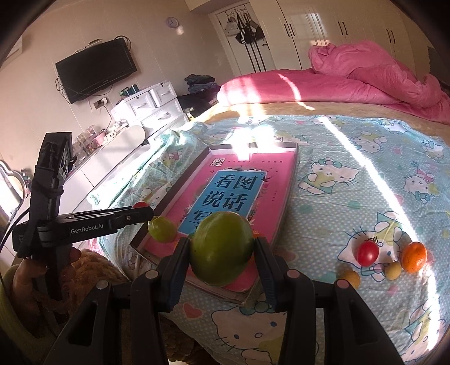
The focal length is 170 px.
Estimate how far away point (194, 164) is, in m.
0.388
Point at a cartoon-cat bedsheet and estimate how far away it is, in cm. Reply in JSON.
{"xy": [337, 174], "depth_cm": 26.4}
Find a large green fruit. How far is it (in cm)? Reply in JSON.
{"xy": [221, 248], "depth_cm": 9.9}
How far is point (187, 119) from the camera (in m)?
1.605
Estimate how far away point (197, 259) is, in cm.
10.2
